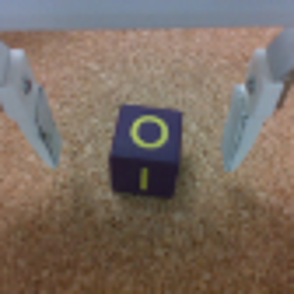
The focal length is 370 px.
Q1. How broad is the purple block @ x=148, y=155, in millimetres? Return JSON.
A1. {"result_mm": 32}

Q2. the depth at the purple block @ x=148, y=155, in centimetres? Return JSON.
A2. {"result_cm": 17.6}

